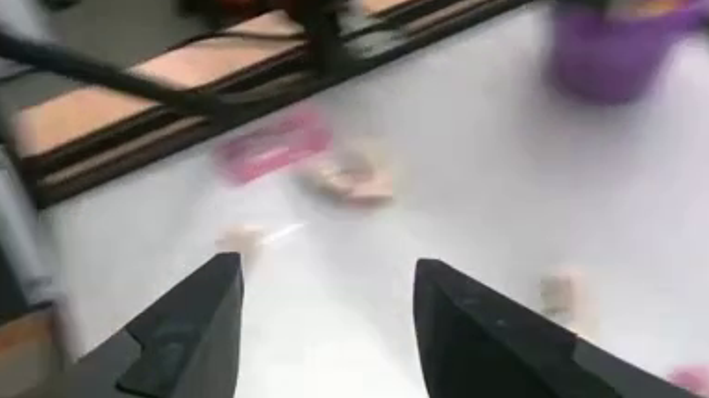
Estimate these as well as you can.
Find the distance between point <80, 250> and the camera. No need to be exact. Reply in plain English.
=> The camera is separated from point <80, 250> by 0.56 meters.
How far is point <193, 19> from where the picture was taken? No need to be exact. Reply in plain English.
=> Measured from the camera, point <193, 19> is 2.32 meters away.
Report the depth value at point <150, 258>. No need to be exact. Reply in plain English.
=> Relative to the camera, point <150, 258> sits at a depth of 0.55 meters.
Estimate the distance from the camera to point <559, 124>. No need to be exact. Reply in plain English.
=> By my estimate, point <559, 124> is 0.62 meters from the camera.
